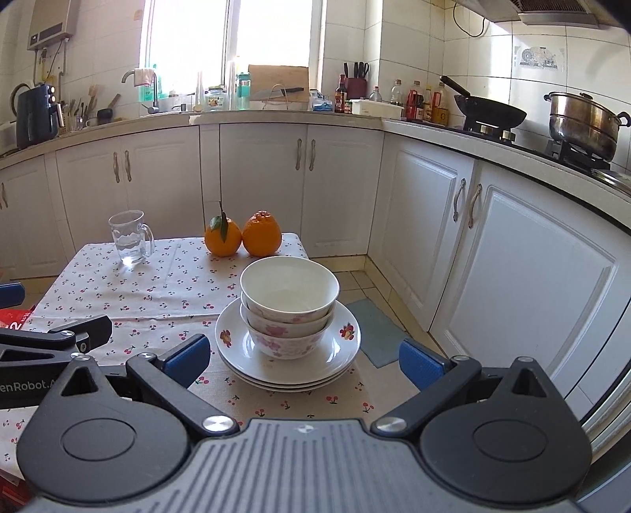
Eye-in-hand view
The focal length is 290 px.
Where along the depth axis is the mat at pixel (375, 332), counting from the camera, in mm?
Close to 1221 mm.
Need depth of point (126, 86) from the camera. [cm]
It's roughly 122.6 cm from the lens.
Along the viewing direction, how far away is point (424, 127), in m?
Point (424, 127) sits about 0.893 m away.
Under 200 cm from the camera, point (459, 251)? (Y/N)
Y.
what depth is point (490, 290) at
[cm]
The depth is 75.0 cm.
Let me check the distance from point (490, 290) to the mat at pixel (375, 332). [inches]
It's about 22.5 in.
